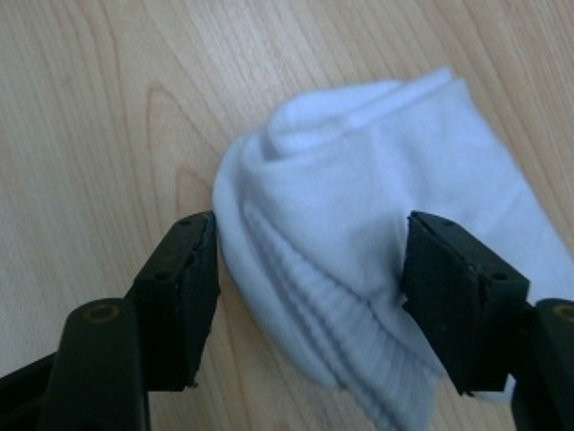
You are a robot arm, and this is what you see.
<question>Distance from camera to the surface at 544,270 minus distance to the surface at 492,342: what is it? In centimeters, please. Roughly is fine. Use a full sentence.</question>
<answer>The range offset of the surface at 544,270 beyond the surface at 492,342 is 4 cm.</answer>
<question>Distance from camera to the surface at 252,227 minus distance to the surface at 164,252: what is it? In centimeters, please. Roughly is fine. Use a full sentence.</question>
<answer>The range offset of the surface at 252,227 beyond the surface at 164,252 is 2 cm.</answer>
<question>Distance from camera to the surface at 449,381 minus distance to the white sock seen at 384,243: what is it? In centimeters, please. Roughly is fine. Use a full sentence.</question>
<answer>The range offset of the surface at 449,381 beyond the white sock seen at 384,243 is 5 cm.</answer>
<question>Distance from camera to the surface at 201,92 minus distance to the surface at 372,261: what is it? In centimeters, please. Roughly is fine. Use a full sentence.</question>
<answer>The range offset of the surface at 201,92 beyond the surface at 372,261 is 4 cm.</answer>
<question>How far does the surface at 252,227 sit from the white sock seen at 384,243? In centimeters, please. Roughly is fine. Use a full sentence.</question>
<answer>Measured point to point, the white sock seen at 384,243 and the surface at 252,227 are 3 cm apart.</answer>
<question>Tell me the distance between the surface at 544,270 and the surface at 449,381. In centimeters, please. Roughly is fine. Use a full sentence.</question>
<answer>The surface at 544,270 and the surface at 449,381 sit about 5 cm from each other.</answer>
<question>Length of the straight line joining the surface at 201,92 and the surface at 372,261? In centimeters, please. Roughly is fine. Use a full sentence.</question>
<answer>A straight line from the surface at 201,92 to the surface at 372,261 would be 8 cm long.</answer>
